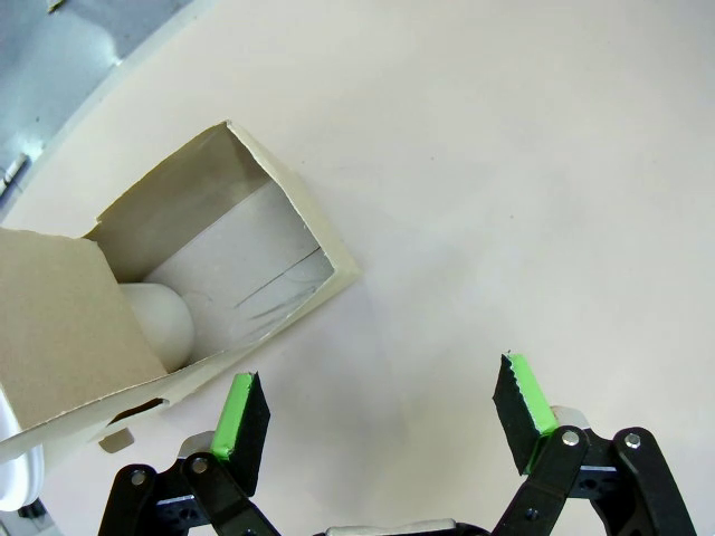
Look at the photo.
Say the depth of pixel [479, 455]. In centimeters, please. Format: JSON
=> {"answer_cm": 23}
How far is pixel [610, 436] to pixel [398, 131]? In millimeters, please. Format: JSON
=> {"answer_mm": 242}
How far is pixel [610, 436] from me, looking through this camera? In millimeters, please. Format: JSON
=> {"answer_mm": 214}
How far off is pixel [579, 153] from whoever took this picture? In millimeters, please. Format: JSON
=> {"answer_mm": 226}
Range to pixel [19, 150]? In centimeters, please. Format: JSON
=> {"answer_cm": 142}
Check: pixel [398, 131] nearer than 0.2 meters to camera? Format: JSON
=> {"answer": false}
